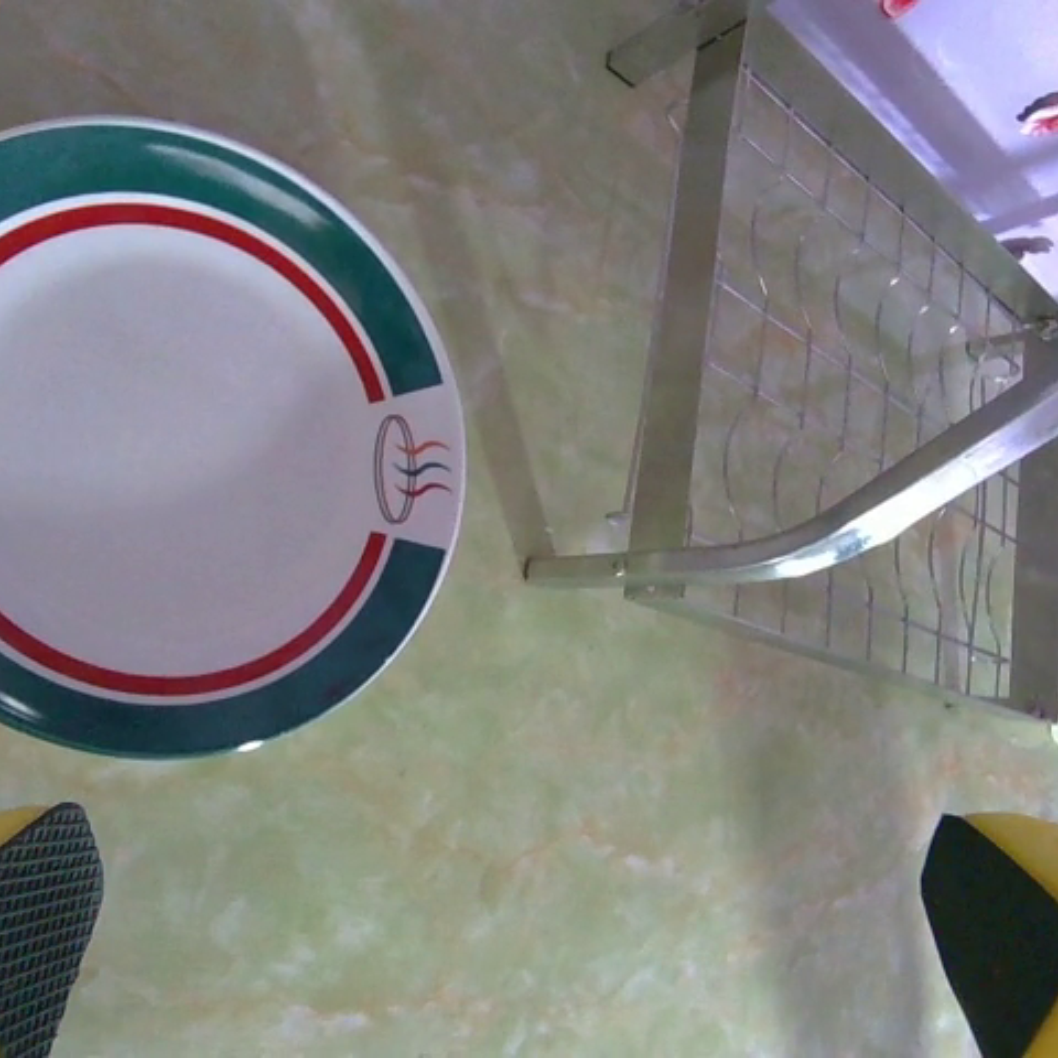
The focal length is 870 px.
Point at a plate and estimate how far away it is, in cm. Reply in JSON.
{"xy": [133, 419], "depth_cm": 27.8}
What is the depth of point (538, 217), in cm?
39.7
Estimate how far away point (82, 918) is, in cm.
9.2
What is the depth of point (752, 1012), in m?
0.449
